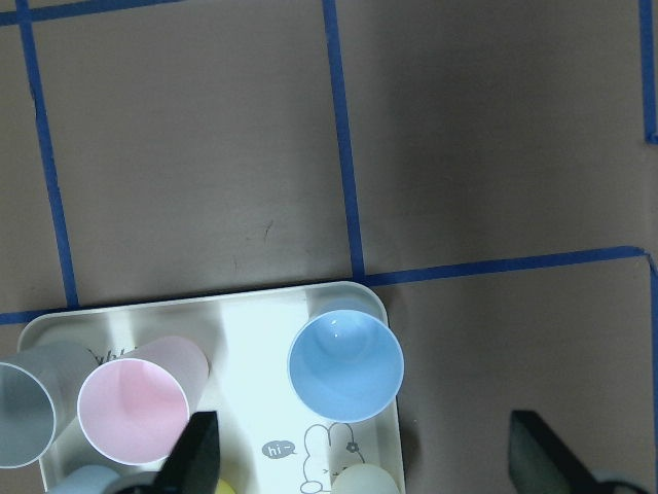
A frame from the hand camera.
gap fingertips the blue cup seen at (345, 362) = 24 centimeters
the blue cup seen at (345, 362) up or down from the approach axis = down
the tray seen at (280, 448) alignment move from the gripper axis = left by 6 centimeters, down by 14 centimeters
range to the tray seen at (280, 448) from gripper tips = 28 centimeters
